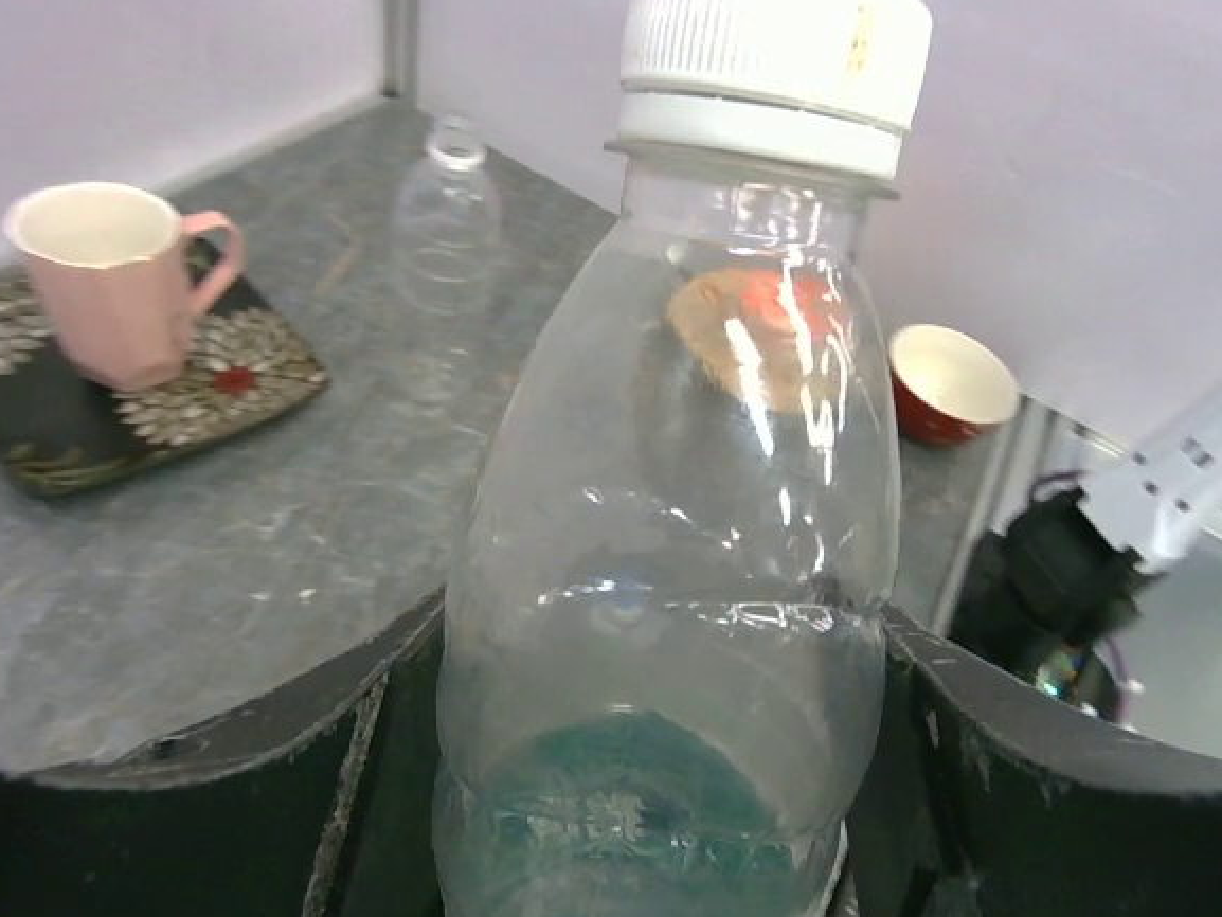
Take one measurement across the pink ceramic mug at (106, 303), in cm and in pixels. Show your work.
Actual size: about 12.2 cm
Opposite edges: (85, 375), (140, 188)
Size in the image = sqrt((140 - 85)^2 + (375 - 188)^2) = 195 px
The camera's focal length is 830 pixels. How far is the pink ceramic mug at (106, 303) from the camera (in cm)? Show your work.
Distance from the camera = focal length * actual size / size in the image = 830 * 12.2 / 195 = 51.9 cm
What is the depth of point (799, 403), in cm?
8.4
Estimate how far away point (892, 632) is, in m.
0.113
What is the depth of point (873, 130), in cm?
8.0
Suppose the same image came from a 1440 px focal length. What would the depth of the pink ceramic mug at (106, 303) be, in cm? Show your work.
Distance from the camera = focal length * actual size / size in the image = 1440 * 12.2 / 195 = 90.1 cm
